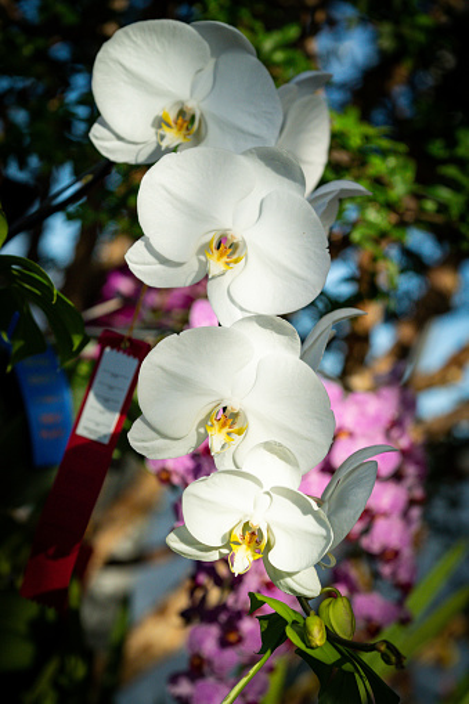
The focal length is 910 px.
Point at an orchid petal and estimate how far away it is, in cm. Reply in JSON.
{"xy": [282, 257], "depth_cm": 44.9}
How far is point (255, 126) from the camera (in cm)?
47.4
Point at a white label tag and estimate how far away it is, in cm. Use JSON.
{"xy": [107, 396], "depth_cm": 50.7}
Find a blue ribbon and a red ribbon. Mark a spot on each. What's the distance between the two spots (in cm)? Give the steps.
Blue ribbon: pixel (46, 405), depth ~ 61.3 cm
Red ribbon: pixel (74, 494), depth ~ 49.7 cm
Difference across the image ~ 5.7 cm
Depth difference = 61.3 - 49.7 = 11.6 cm
Distance = sqrt(difference across the image**2 + depth difference**2) = sqrt(5.7**2 + 11.6**2) = 12.9 cm
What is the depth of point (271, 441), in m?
0.430
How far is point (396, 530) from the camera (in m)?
0.744
